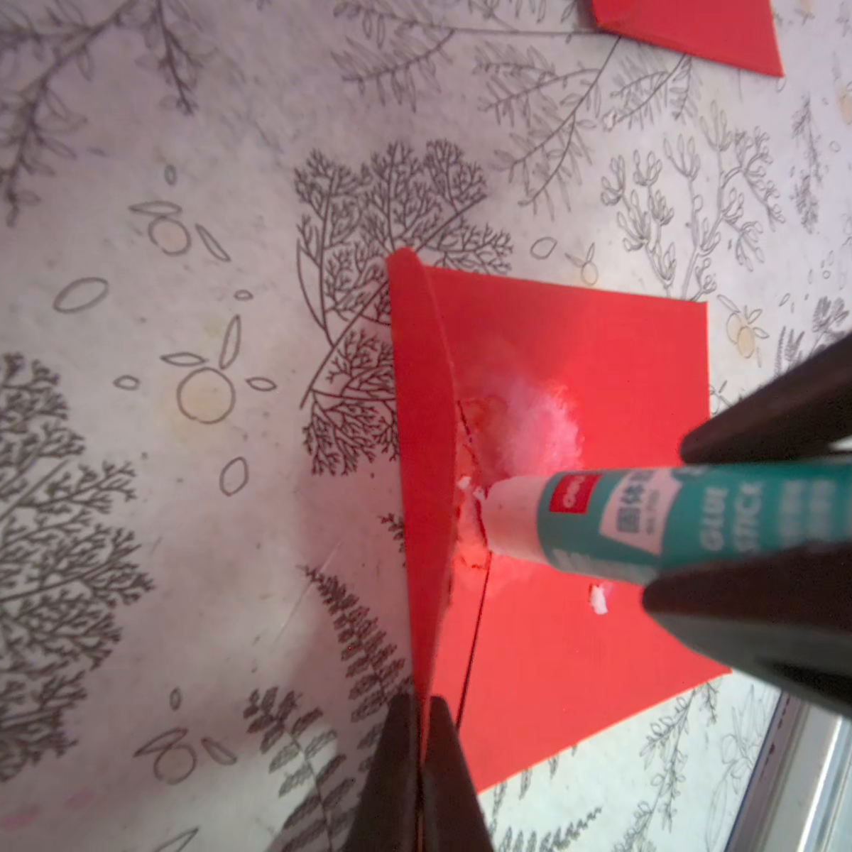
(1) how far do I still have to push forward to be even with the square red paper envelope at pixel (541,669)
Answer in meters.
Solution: about 0.015 meters
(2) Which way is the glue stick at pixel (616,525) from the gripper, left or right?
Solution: right
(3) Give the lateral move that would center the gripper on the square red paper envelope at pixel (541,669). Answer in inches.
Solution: right: 1.0 inches
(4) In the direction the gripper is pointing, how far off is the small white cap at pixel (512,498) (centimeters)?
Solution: about 1.7 centimeters
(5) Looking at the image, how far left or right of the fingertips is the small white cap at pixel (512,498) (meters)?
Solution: right: 0.016 meters
